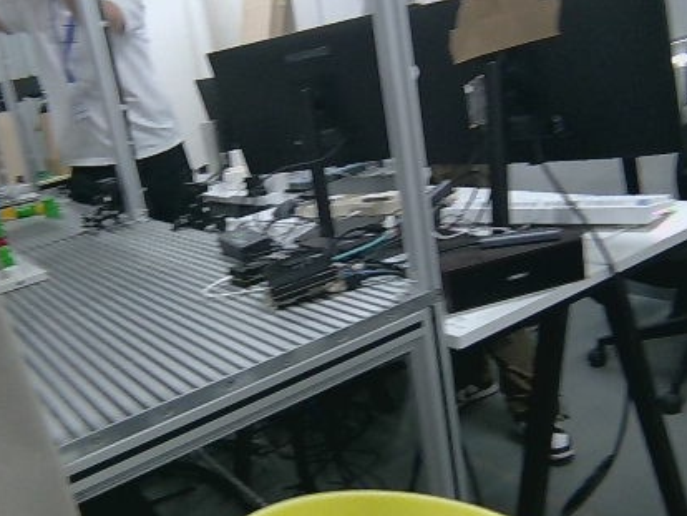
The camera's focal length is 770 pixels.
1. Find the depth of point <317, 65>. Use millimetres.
It's roughly 1551 millimetres from the lens.
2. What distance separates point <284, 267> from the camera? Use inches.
It's roughly 43.0 inches from the lens.
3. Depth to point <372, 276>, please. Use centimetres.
111.0 centimetres, roughly.
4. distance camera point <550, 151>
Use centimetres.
It's roughly 149.5 centimetres from the lens.
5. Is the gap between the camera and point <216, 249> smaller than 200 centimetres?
yes
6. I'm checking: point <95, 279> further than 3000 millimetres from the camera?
no
